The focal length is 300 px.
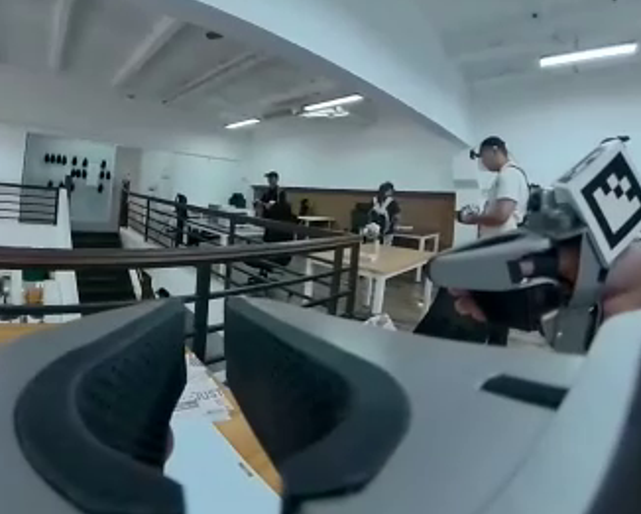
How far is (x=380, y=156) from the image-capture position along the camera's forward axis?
597.2 cm

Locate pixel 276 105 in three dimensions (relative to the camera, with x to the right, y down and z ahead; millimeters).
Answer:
(-819, -3294, 5962)

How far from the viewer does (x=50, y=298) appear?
4047 mm

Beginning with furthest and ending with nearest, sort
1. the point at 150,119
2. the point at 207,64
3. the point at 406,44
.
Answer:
the point at 150,119 → the point at 207,64 → the point at 406,44

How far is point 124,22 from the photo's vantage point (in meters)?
2.678

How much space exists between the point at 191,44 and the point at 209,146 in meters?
3.456

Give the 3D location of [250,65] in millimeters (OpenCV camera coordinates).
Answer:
(-976, -3106, 4120)

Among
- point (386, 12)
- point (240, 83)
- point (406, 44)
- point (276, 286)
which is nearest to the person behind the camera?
point (276, 286)

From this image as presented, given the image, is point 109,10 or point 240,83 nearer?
point 109,10

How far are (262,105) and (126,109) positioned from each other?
10.651 feet

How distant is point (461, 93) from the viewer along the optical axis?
4.349 m

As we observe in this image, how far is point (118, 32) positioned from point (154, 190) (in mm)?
3753

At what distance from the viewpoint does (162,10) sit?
92.2cm

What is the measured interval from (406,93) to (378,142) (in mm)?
3381

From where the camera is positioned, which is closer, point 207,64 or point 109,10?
point 109,10

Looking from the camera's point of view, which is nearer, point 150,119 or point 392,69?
point 392,69

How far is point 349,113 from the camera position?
17.552 ft

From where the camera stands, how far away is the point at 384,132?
583.4cm

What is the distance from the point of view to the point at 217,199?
695.2 cm

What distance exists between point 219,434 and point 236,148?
7867 mm

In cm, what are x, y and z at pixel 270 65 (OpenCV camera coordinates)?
(-66.9, -320.7, 433.9)

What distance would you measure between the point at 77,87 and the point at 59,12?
2.688 metres

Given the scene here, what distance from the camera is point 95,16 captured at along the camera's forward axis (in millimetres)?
2364
